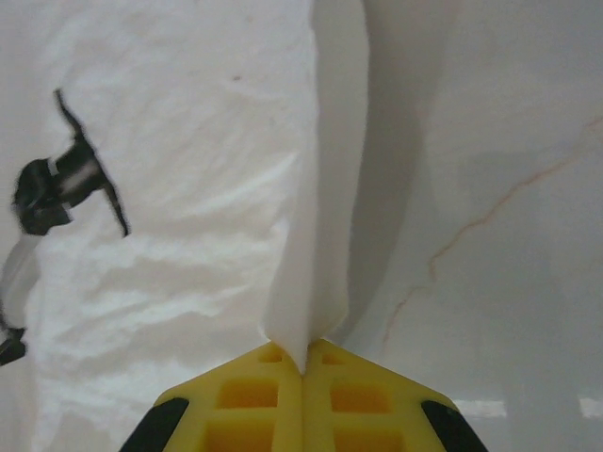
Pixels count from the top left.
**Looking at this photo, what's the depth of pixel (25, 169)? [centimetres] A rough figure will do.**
Approximately 28 cm.

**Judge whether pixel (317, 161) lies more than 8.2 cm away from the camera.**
Yes

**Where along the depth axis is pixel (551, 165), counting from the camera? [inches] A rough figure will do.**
I'd estimate 5 in.

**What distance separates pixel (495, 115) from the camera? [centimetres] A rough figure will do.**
That's 14 cm.

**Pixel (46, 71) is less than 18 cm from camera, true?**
No

